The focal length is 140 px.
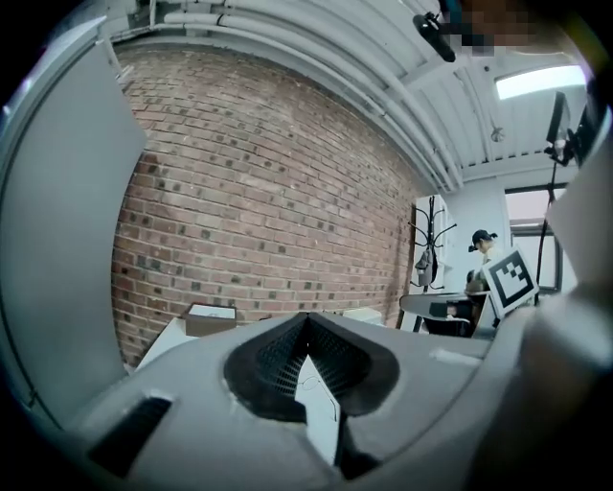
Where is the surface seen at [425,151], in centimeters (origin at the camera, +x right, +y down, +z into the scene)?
(145.2, -110.7, 130.7)

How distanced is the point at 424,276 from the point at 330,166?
1037 millimetres

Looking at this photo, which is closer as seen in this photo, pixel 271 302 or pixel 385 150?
pixel 271 302

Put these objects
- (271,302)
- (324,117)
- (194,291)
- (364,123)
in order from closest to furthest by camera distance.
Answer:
(194,291), (271,302), (324,117), (364,123)

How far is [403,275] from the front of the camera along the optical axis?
1.30 m

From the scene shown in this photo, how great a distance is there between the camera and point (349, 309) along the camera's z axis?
0.94 meters

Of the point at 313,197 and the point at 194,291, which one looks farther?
the point at 313,197

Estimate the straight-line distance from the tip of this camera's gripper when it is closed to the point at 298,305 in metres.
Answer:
0.71

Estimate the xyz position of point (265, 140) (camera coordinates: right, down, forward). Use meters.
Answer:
(-0.223, -0.547, 0.670)

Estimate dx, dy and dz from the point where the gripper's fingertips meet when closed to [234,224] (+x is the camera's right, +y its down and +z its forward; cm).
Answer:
(-34.0, -13.2, 50.4)

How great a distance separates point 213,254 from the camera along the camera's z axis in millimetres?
570

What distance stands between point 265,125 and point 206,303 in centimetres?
96.6

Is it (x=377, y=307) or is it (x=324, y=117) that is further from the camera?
(x=377, y=307)

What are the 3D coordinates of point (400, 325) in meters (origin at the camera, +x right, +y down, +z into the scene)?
(1.037, 0.927, 1.312)

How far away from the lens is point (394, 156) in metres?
1.27

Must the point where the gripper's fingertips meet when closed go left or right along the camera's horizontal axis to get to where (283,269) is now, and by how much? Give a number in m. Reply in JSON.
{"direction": "left", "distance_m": 0.131}

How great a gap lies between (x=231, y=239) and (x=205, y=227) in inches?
4.94

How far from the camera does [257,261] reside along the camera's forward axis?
661mm

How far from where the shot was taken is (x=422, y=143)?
3.815 feet

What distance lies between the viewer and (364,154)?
1030mm

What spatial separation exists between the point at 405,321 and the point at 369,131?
1.86 m

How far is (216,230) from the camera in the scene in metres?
0.58

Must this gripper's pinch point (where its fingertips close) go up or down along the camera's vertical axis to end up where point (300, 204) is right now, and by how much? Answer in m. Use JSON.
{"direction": "up", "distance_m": 0.256}

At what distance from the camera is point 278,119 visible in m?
0.70

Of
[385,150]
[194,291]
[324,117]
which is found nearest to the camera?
[194,291]

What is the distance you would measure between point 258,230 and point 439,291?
173.7 cm

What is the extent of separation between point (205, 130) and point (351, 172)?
0.92 m
